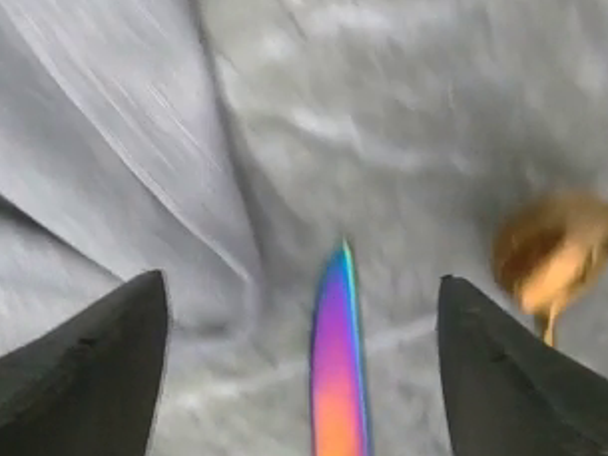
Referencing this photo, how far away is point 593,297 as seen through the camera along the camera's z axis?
0.260 metres

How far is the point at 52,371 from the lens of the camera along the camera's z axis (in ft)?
0.321

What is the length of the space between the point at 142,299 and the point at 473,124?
13.5 cm

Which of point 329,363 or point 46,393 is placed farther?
point 329,363

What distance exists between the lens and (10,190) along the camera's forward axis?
0.243 meters

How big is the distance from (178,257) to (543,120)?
12.1 centimetres

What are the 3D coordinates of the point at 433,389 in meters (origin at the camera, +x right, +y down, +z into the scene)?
(0.045, 0.056, 0.275)

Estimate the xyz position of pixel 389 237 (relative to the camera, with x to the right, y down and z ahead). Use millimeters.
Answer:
(27, 3, 250)

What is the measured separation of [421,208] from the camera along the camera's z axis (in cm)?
24.6

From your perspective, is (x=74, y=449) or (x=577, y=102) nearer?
(x=74, y=449)

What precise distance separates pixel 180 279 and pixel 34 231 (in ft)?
0.157

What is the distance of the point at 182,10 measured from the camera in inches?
8.66

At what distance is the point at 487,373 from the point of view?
102 mm

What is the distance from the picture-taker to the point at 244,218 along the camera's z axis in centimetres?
24.7

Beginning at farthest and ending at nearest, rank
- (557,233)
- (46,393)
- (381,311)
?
(381,311) > (557,233) > (46,393)

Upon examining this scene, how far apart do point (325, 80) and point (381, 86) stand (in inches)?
0.65

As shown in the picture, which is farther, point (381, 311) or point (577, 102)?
point (381, 311)

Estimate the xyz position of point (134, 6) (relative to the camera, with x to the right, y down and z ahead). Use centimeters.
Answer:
(-4.8, -6.2, 21.9)

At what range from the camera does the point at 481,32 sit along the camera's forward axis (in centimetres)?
22.3

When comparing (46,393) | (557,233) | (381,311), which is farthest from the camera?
(381,311)

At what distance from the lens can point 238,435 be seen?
28.3cm

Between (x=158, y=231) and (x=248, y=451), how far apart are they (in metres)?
0.091
